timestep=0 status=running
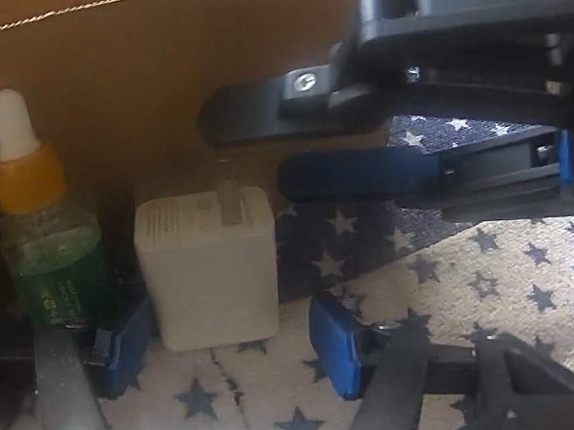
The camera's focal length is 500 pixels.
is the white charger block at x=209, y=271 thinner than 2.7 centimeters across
No.

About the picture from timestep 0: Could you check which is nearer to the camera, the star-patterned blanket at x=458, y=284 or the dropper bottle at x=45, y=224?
Looking at the star-patterned blanket at x=458, y=284 and the dropper bottle at x=45, y=224, what sits nearer the lens is the dropper bottle.

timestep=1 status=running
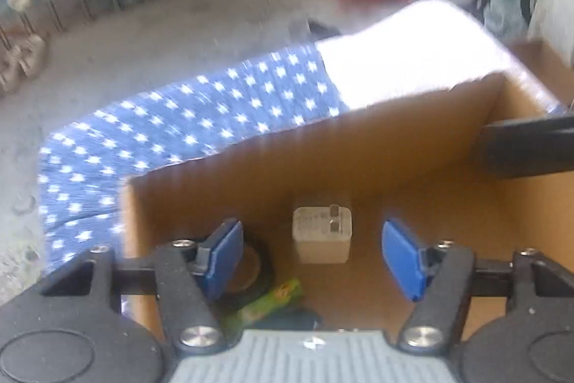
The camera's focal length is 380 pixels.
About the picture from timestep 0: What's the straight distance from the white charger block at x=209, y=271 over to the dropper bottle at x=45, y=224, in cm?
The straight-line distance between the white charger block at x=209, y=271 and the dropper bottle at x=45, y=224 is 5.1 centimeters.

